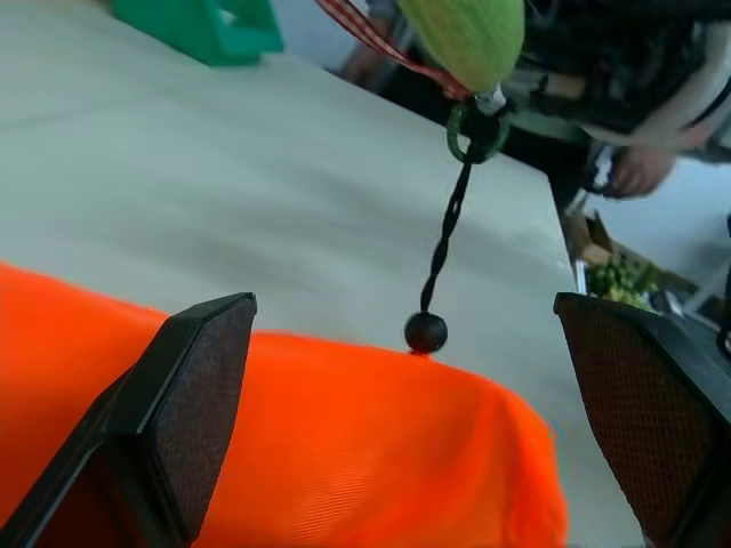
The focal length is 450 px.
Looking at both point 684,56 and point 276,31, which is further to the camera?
point 276,31

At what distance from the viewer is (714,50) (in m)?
0.154

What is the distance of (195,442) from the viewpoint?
7.0cm

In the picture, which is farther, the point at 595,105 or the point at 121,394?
the point at 595,105

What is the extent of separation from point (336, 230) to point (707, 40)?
208 millimetres

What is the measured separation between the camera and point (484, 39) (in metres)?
0.105

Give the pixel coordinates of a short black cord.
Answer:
(442, 254)

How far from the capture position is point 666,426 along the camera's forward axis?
65mm

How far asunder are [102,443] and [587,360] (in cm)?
8.4

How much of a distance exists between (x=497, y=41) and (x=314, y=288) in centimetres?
16.3

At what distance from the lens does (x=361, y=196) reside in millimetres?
357

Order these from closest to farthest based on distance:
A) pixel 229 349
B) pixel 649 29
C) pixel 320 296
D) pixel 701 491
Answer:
pixel 701 491 < pixel 229 349 < pixel 649 29 < pixel 320 296

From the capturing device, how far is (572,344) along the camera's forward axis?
96 mm

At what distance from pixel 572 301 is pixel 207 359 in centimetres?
7.5

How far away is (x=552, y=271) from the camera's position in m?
0.397

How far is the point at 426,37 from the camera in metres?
0.110

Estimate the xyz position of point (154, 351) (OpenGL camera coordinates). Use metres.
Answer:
(-0.033, -0.012, -0.070)

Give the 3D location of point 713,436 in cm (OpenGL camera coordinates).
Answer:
(4.5, -2.1, -5.7)
